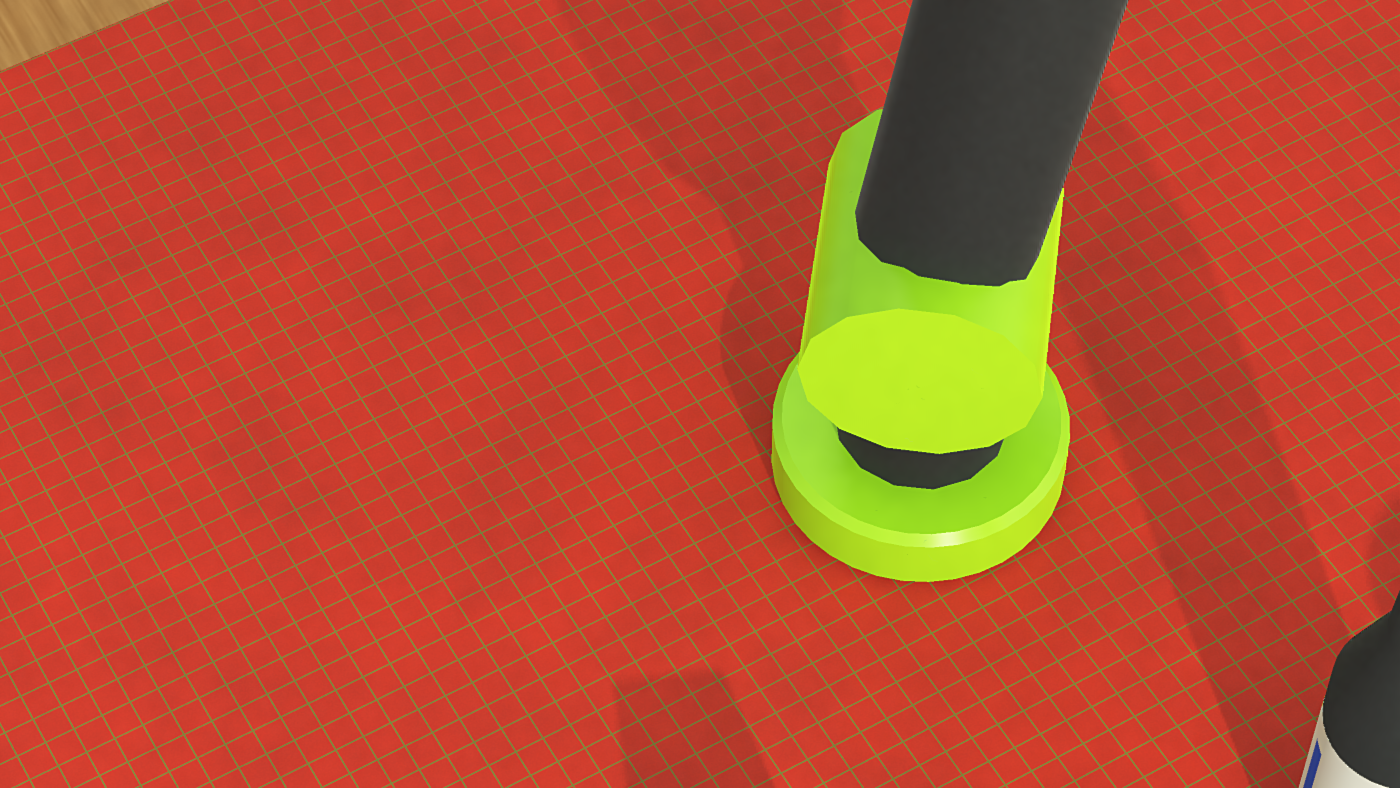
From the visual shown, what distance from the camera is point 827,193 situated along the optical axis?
1.410m

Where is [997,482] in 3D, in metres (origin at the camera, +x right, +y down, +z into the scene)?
(0.126, 0.037, 1.456)

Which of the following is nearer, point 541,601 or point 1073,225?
point 541,601

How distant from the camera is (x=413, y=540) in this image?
148.3 cm

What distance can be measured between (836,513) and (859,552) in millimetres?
21

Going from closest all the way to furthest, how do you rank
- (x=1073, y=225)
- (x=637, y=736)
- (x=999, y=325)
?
1. (x=999, y=325)
2. (x=637, y=736)
3. (x=1073, y=225)

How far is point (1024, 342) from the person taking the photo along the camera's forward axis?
1.343 meters

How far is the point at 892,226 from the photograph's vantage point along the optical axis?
4.352 feet

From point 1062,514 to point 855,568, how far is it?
0.308 ft

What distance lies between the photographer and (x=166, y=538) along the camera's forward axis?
4.868 ft

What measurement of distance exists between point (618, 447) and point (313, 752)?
0.196 m

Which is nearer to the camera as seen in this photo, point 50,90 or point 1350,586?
point 1350,586

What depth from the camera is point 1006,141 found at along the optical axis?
49.66 inches

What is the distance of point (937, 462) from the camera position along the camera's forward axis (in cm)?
143.8

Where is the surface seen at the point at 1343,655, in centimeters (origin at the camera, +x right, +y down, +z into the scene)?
(23.9, 9.7, 128.0)

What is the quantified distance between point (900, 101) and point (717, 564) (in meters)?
0.272

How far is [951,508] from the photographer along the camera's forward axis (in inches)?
57.04

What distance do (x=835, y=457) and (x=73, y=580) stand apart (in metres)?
0.329

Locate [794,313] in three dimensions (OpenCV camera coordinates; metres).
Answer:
(0.042, -0.036, 1.551)

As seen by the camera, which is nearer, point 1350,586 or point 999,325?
point 999,325

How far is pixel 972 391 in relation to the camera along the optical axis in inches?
53.75

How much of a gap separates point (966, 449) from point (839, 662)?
0.372 ft

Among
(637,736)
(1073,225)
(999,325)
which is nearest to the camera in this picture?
(999,325)
